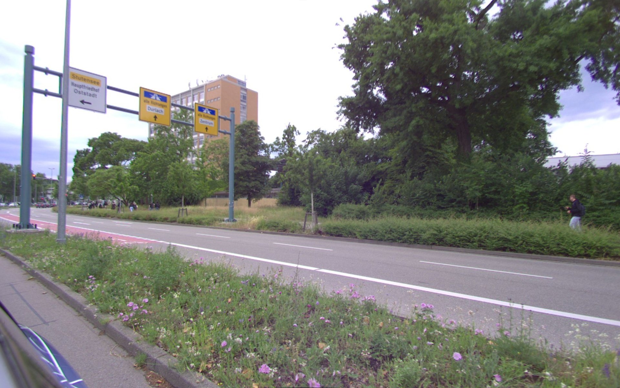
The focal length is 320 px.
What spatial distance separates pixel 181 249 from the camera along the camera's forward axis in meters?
10.5

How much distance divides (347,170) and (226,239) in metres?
16.5

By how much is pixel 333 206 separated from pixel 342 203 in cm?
242

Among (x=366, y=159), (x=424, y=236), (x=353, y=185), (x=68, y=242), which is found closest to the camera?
(x=68, y=242)

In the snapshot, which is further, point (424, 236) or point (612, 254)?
point (424, 236)

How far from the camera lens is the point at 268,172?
4094 cm

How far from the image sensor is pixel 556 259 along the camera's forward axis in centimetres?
923

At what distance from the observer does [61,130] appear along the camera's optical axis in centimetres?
983

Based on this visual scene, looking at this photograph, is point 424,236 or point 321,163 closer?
point 424,236

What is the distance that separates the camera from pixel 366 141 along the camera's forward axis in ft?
117

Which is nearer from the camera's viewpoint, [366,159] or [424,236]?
[424,236]

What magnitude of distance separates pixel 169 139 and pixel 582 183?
4692 cm

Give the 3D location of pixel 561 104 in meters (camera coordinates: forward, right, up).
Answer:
(15.78, 12.54, 4.18)

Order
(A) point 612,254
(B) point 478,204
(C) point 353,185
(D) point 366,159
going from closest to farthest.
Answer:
(A) point 612,254 → (B) point 478,204 → (C) point 353,185 → (D) point 366,159

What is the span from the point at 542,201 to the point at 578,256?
721 centimetres

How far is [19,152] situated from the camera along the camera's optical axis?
13038mm

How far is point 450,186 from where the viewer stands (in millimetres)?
17700

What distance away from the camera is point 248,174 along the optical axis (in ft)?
123

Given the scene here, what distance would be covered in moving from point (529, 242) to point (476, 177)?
8.93 meters

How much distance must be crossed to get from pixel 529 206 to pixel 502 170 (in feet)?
8.02

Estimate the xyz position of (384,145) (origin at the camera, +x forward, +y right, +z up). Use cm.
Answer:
(3460, 852, 496)

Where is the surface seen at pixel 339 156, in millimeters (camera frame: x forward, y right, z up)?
(36478, 3923, 4069)

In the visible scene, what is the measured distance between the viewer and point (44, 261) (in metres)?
6.91
